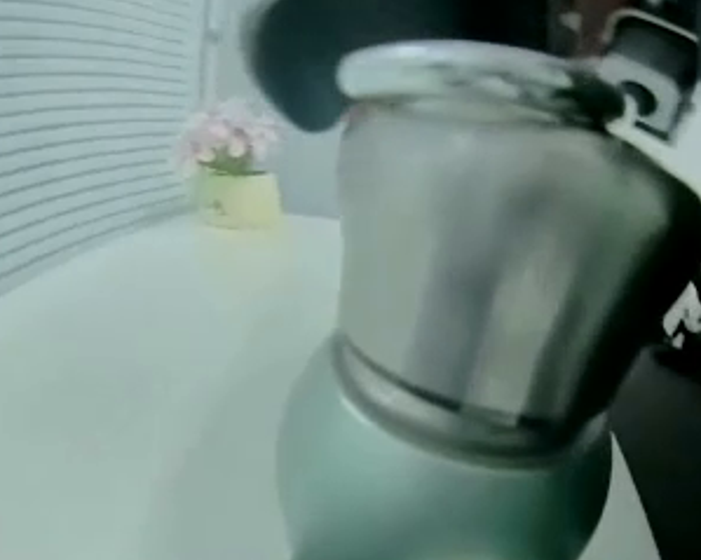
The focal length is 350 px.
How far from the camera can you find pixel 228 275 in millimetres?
380

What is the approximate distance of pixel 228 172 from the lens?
50.7 cm

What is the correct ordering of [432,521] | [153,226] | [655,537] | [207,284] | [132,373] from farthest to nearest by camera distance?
1. [153,226]
2. [207,284]
3. [132,373]
4. [655,537]
5. [432,521]

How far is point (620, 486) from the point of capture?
134 mm

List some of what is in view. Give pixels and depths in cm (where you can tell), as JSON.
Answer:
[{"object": "travel cup", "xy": [446, 504], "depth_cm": 4.9}, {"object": "steel lid", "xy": [493, 249]}]

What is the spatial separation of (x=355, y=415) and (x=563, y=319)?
3.8cm

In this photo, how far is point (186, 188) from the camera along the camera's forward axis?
0.66m

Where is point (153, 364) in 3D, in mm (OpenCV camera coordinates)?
(-135, 49, 228)

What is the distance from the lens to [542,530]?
48mm

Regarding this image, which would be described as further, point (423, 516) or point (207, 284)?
point (207, 284)

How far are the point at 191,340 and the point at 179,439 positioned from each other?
0.10 meters

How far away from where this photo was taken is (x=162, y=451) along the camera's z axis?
15.8 cm

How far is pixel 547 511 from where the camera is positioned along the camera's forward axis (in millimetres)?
48

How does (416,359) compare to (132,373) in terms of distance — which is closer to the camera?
(416,359)

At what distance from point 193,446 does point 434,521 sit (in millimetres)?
153

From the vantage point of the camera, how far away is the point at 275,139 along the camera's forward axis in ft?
1.69

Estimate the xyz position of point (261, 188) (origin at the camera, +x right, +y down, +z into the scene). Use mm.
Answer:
(-129, -135, 540)
